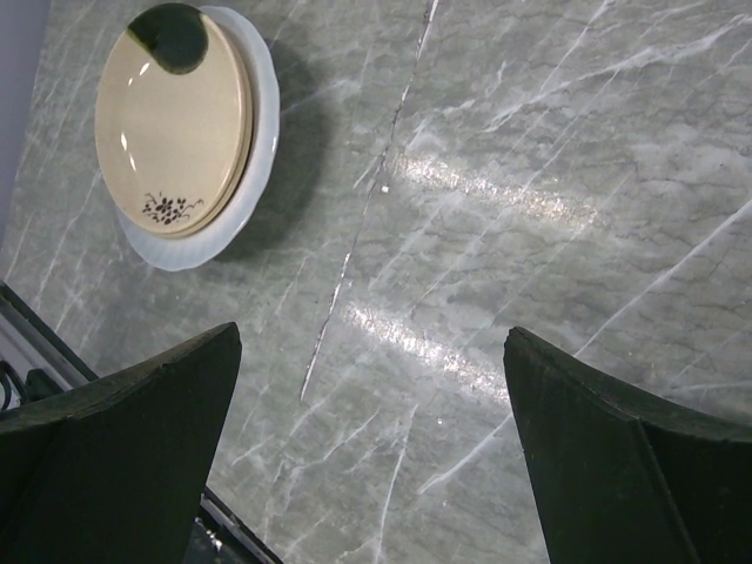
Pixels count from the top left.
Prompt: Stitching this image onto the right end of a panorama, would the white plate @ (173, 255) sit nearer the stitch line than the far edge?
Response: yes

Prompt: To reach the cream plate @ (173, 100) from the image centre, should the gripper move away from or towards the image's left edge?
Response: towards

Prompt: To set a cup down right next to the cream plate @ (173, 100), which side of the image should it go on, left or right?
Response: left

